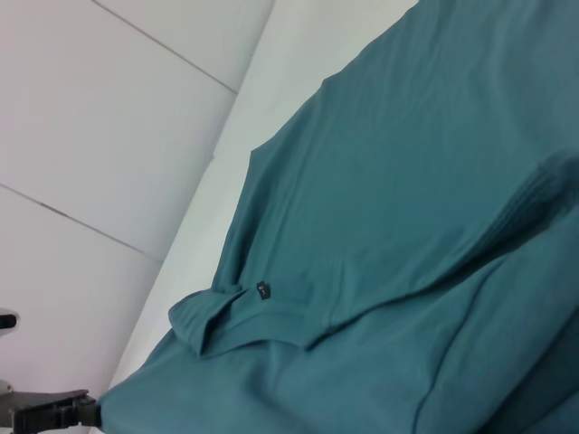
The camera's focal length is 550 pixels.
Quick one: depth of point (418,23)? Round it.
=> 49 cm.
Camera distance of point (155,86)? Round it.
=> 107 cm.
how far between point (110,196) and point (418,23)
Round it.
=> 70 cm.
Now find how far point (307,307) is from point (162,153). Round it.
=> 73 cm.
